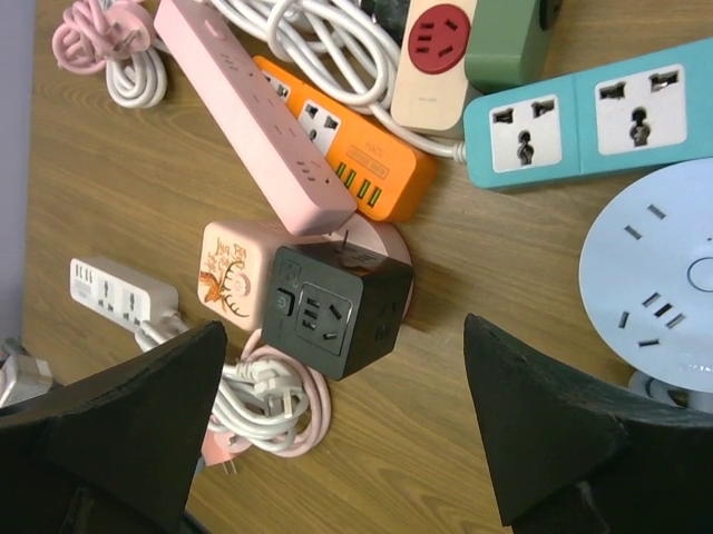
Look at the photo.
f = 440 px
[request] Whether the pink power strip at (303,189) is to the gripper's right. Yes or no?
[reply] No.
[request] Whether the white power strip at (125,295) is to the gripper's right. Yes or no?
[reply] No.
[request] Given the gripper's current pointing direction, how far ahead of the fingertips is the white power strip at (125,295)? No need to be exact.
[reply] 0.18 meters.
